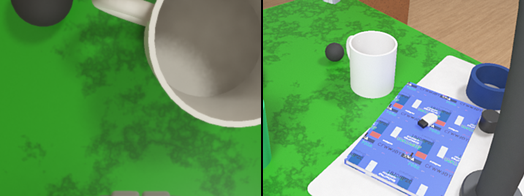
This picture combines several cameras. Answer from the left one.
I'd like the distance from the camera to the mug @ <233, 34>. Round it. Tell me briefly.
Along the camera's viewing axis, the mug @ <233, 34> is 11 inches out.
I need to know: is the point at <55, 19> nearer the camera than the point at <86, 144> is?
Yes
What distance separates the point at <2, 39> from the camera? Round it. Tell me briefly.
The point at <2, 39> lies at roughly 12 inches from the camera.
